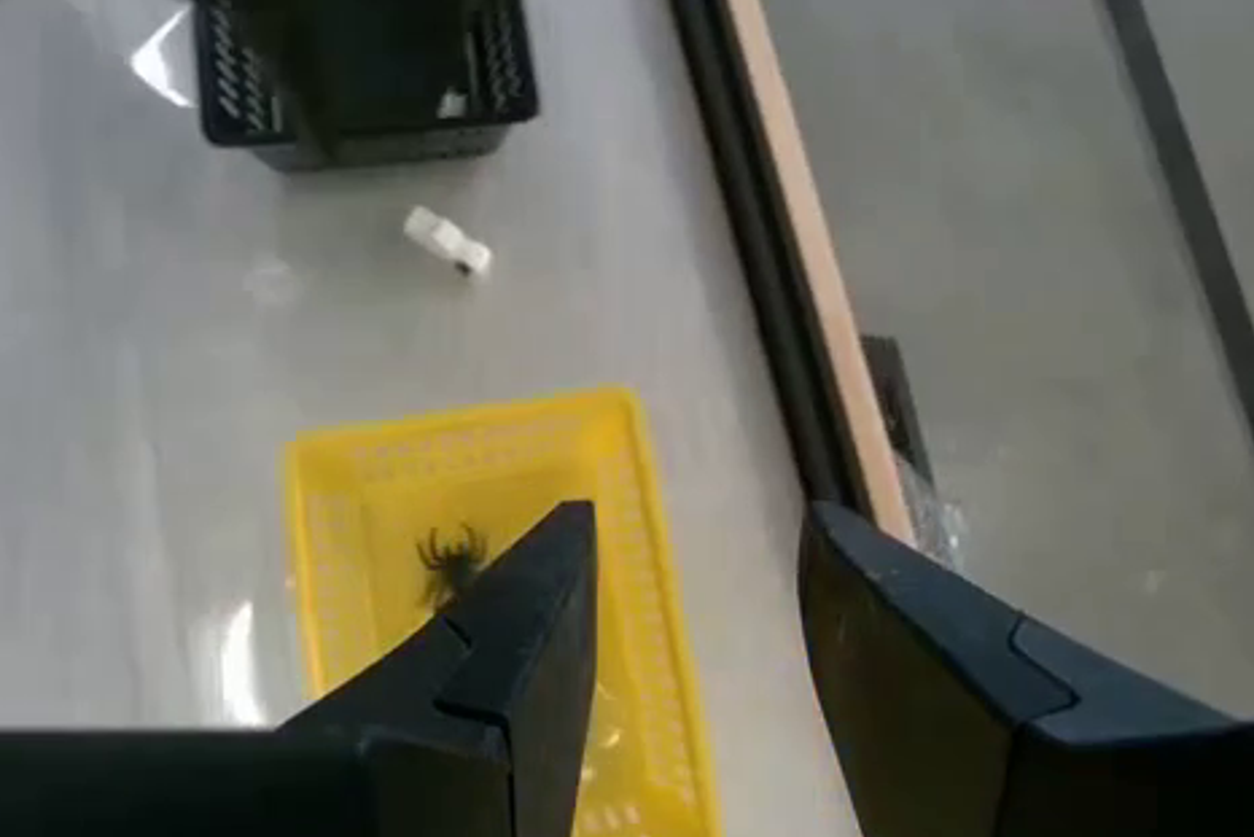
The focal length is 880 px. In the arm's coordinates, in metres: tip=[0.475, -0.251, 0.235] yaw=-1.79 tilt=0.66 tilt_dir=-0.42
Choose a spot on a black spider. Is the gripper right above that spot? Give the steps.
Black spider: at (453, 561)
Spot straight below the gripper: (571, 625)
Error right in the picture ≈ -0.045 m
Error up in the picture ≈ 0.022 m
Picture right, in the arm's axes = (cos(yaw), sin(yaw)) = (cos(-1.79), sin(-1.79)) = (-0.217, -0.976)
Picture up, in the arm's axes = (-sin(yaw), cos(yaw)) = (0.976, -0.217)
Move = error right × picture right + error up × picture up = -0.045 × (-0.217, -0.976) + 0.022 × (0.976, -0.217) = (0.031, 0.039) m
Goal = tip + move = (0.475, -0.251) + (0.031, 0.039) = (0.506, -0.212) m
Length of the move = √(0.031² + 0.039²) = 0.050 m
Lined up (within 0.02 m)? 0.050 ≥ 0.02, so no
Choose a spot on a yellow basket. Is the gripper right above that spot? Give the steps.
Yellow basket: at (474, 466)
Spot straight below the gripper: (571, 625)
Error right in the picture ≈ -0.038 m
Error up in the picture ≈ 0.052 m
Picture right, in the arm's axes = (cos(yaw), sin(yaw)) = (cos(-1.79), sin(-1.79)) = (-0.217, -0.976)
Picture up, in the arm's axes = (-sin(yaw), cos(yaw)) = (0.976, -0.217)
Move = error right × picture right + error up × picture up = -0.038 × (-0.217, -0.976) + 0.052 × (0.976, -0.217) = (0.059, 0.026) m
Goal = tip + move = (0.475, -0.251) + (0.059, 0.026) = (0.534, -0.225) m
Length of the move = √(0.059² + 0.026²) = 0.064 m
Lined up (within 0.02 m)? 0.064 ≥ 0.02, so no
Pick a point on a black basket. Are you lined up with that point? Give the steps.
Black basket: at (243, 117)
Spot straight below the gripper: (571, 625)
Error right in the picture ≈ -0.123 m
Error up in the picture ≈ 0.166 m
Picture right, in the arm's axes = (cos(yaw), sin(yaw)) = (cos(-1.79), sin(-1.79)) = (-0.217, -0.976)
Picture up, in the arm's axes = (-sin(yaw), cos(yaw)) = (0.976, -0.217)
Move = error right × picture right + error up × picture up = -0.123 × (-0.217, -0.976) + 0.166 × (0.976, -0.217) = (0.189, 0.084) m
Goal = tip + move = (0.475, -0.251) + (0.189, 0.084) = (0.664, -0.167) m
Length of the move = √(0.189² + 0.084²) = 0.207 m
Lined up (within 0.02 m)? 0.207 ≥ 0.02, so no
